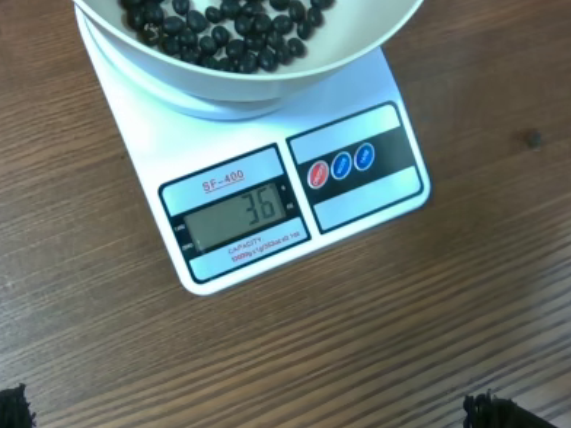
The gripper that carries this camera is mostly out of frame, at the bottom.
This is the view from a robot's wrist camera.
Input: Let me know the depth of the display.
Output: 25.1 cm
Input: How far does the arm still need to advance before the fingertips are even with the white scale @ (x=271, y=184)?
Output: 17.2 cm
Input: How far do I need to slide sideways to line up with the display?
Output: Left 0.6 cm
